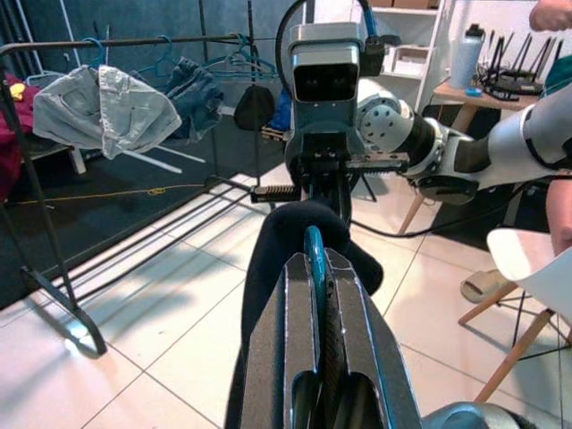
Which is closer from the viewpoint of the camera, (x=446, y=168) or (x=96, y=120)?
(x=446, y=168)

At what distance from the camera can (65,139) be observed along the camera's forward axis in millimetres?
1078

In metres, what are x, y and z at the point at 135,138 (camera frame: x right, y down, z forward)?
(-0.473, -0.229, 1.102)

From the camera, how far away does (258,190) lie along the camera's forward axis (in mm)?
292

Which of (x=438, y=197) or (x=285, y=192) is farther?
(x=438, y=197)

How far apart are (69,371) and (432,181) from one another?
113.4 cm

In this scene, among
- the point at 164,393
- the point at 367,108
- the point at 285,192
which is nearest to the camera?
the point at 285,192

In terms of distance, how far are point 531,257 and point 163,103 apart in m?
1.139

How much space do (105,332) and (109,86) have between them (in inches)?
30.50

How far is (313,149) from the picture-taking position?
275 mm

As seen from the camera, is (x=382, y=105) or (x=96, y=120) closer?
(x=382, y=105)

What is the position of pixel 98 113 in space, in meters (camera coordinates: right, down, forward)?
(-0.570, -0.298, 1.069)

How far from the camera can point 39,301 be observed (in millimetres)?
1251

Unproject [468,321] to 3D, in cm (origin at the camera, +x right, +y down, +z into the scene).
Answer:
(62.3, 37.5, 125.4)

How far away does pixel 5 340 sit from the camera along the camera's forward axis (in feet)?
3.625

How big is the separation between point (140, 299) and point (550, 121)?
131.7 cm

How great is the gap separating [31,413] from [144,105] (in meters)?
0.900

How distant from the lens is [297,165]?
0.938 ft

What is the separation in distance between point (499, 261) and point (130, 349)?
1.091 m

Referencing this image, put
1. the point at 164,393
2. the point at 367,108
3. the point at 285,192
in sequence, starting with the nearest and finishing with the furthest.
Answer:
the point at 285,192, the point at 367,108, the point at 164,393

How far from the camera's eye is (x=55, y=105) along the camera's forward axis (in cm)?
102.4

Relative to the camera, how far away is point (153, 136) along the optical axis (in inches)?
45.39

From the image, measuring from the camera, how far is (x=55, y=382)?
1.009 meters
